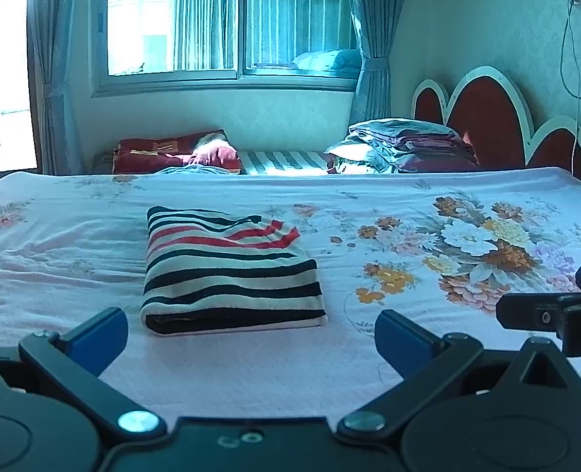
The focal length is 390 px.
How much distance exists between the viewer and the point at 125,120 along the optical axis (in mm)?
2028

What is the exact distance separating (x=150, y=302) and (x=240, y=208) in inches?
14.92

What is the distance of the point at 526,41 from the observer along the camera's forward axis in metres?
1.410

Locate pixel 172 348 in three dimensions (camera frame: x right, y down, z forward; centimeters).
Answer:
(-12.7, 12.4, 39.3)

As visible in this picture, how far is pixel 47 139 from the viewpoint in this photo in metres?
1.805

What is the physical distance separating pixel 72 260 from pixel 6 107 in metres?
3.748

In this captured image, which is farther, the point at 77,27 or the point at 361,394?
the point at 77,27

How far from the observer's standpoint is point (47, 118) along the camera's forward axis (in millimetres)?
1758

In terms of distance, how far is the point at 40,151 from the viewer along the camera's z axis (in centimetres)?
186.2

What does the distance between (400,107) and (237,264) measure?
224.1 centimetres

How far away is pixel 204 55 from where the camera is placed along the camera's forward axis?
212.5cm

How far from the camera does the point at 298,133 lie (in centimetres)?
231.9

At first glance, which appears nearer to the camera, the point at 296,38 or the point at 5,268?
the point at 5,268

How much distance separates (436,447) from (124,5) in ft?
8.218

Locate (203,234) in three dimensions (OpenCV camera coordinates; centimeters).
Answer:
(-12.5, -0.2, 54.1)

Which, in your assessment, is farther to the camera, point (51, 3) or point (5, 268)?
point (51, 3)

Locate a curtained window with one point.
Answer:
(225, 1)

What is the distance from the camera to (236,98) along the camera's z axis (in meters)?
2.158
